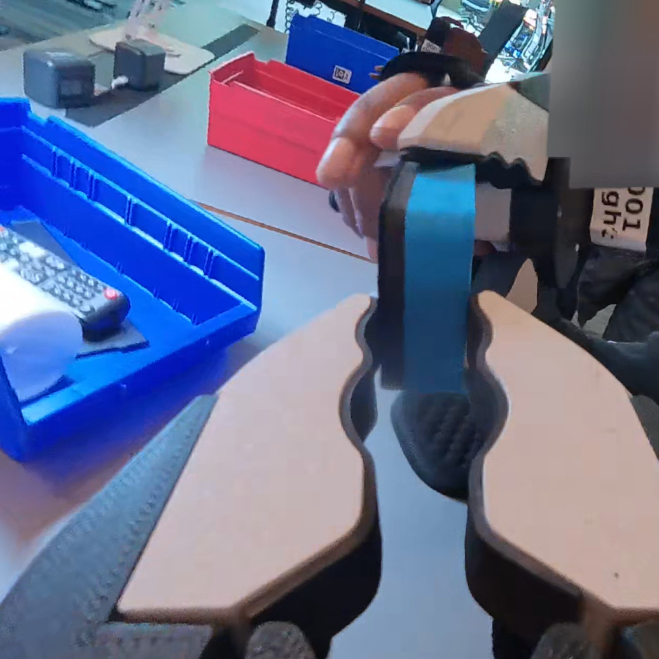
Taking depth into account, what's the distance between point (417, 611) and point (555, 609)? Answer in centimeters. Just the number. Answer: 34.4
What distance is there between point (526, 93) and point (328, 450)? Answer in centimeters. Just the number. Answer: 15.1
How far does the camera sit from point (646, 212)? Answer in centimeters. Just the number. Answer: 23.0
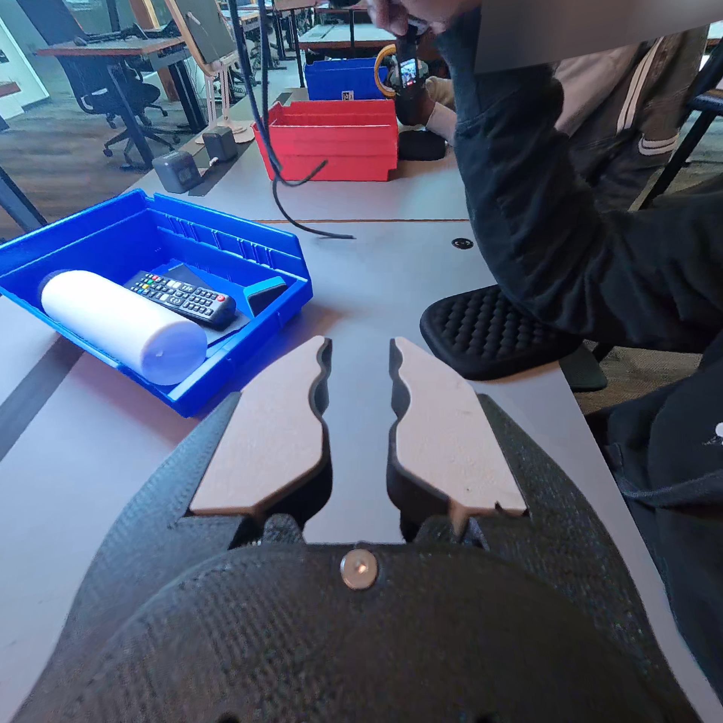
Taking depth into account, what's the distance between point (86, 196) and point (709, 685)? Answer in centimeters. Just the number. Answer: 354.7
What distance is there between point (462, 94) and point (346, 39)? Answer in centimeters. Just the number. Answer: 259.0
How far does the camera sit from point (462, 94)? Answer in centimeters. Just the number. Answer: 24.9
